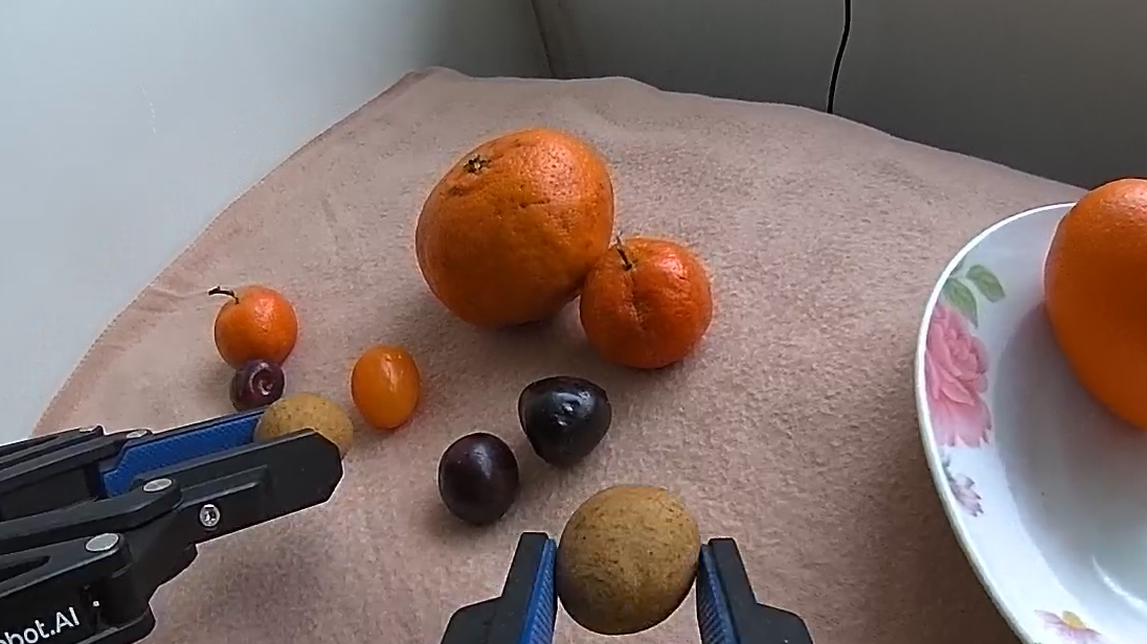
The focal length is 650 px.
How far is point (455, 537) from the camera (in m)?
0.177
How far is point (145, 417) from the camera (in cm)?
23.5
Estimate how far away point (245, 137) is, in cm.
31.8
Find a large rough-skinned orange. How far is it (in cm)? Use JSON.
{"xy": [519, 221], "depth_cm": 18.7}
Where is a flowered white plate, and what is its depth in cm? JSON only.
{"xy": [1141, 607], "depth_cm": 11.8}
